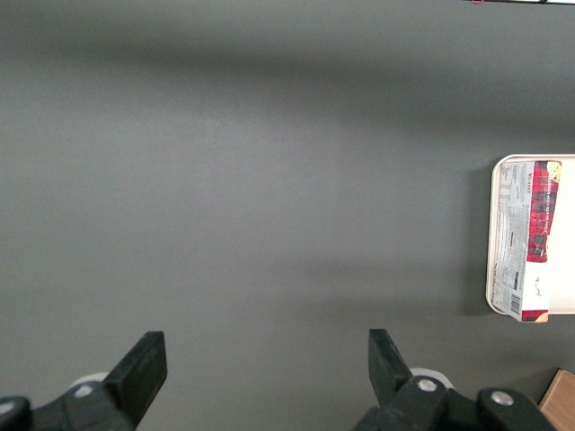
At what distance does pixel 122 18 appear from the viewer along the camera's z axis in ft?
1.751

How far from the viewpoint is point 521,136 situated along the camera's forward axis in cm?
56.9

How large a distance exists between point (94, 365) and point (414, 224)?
60.2 cm

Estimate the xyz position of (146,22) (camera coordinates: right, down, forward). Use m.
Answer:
(-0.221, -0.306, 0.536)

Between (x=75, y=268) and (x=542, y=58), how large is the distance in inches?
32.76

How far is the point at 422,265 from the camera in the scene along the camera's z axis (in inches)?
23.12

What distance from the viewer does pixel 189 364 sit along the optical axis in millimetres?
600

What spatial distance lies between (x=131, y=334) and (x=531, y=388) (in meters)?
0.718

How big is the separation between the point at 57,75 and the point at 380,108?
0.509m

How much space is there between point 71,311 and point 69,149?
0.268 meters

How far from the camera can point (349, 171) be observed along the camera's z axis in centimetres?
56.8

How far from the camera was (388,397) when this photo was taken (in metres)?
0.110

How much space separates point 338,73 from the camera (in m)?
0.550

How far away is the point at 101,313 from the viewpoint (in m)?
0.585

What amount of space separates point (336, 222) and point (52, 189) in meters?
0.463

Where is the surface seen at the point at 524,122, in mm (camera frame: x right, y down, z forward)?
(384, -160, 567)

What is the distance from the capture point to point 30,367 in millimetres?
593

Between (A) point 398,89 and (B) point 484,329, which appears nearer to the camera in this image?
(A) point 398,89

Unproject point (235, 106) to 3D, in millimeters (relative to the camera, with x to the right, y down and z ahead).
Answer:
(-86, -181, 553)
